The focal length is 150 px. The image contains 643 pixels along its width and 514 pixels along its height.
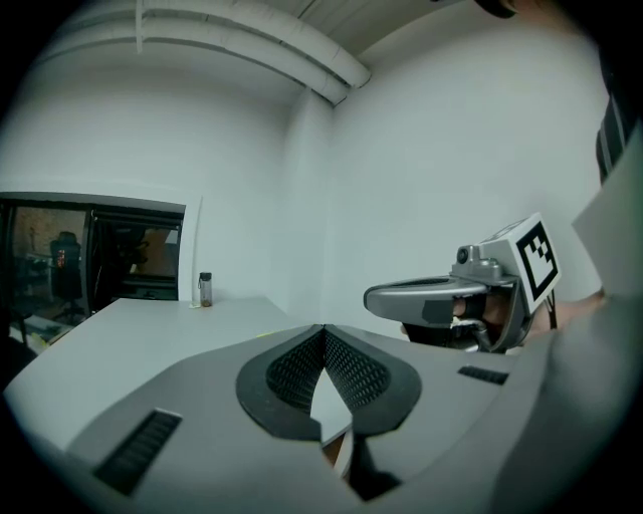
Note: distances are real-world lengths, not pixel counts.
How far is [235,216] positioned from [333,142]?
0.91 meters

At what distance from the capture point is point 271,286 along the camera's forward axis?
1.00 m

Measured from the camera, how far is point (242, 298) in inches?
38.49

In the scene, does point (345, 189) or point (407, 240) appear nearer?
point (407, 240)

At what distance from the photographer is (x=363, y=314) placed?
729 mm

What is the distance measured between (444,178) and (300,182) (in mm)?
744

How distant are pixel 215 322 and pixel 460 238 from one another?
1061 millimetres

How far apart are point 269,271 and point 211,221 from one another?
53.2cm

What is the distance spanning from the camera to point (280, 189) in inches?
41.14

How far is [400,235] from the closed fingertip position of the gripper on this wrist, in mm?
629

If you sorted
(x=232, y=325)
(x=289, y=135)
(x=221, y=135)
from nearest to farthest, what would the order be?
(x=232, y=325) → (x=221, y=135) → (x=289, y=135)

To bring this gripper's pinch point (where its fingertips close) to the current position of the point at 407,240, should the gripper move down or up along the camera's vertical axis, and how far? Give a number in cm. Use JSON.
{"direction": "up", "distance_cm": 11.3}

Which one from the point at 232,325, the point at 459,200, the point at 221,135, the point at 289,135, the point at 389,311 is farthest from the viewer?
the point at 289,135

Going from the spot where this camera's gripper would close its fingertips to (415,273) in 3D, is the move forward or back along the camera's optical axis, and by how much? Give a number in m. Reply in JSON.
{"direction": "forward", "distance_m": 0.455}

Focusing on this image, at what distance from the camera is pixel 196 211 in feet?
2.61

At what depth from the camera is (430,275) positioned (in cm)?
51.9

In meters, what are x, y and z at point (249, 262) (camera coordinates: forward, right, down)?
(1.030, -0.519, 0.060)

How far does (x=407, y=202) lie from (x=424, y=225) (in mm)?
132

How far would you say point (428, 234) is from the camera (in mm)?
535

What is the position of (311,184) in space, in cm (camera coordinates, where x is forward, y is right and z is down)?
(90.6, -6.3, -44.3)

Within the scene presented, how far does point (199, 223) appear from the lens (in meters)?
0.82

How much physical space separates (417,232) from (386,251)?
16.2cm

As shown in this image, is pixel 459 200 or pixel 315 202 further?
pixel 315 202

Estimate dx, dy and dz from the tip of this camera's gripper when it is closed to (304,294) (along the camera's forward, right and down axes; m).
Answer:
(0.765, -0.109, 0.186)

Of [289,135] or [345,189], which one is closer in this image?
[345,189]

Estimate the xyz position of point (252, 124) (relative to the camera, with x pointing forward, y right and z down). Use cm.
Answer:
(97.3, -57.8, -108.2)

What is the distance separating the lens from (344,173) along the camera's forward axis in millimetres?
903
